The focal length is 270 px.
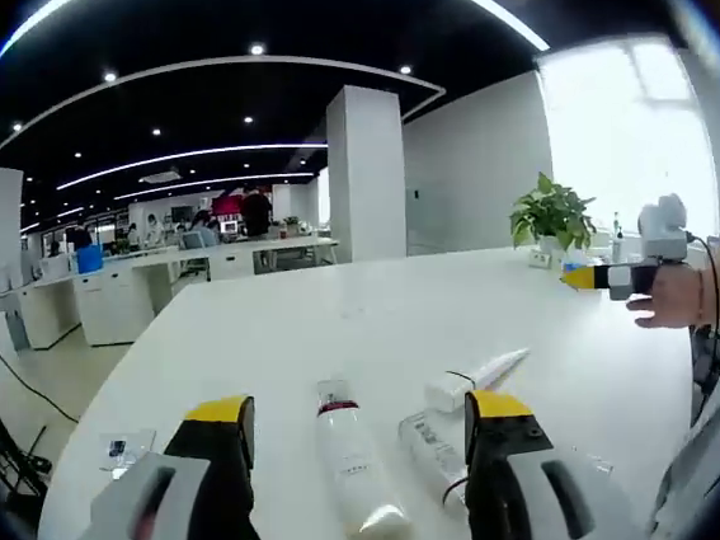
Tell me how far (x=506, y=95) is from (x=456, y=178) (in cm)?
117.2

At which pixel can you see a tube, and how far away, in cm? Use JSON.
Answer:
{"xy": [480, 375], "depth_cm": 25.7}

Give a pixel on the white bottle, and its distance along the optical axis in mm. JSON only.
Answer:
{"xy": [351, 461], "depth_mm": 150}

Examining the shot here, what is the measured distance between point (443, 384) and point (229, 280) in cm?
84.4

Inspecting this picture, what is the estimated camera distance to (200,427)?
7.1cm

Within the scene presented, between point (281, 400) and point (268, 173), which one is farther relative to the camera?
point (268, 173)

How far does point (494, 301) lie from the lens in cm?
54.7

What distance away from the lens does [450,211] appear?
3008mm

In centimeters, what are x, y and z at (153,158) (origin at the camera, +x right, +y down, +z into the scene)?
(-352.1, -193.5, 327.0)

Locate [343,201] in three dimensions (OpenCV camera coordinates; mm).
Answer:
(-164, -690, 2643)

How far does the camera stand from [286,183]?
476.3 centimetres

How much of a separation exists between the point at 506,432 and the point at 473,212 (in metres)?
2.972

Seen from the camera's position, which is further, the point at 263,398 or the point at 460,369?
the point at 460,369

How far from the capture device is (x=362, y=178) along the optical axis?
254.4 cm

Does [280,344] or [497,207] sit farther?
[497,207]

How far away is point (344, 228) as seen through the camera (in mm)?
2668

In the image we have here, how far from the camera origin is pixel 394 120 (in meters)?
2.615

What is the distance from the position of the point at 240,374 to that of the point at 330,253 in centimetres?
254.6

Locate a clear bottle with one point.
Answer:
(434, 446)

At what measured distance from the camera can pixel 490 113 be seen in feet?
7.509
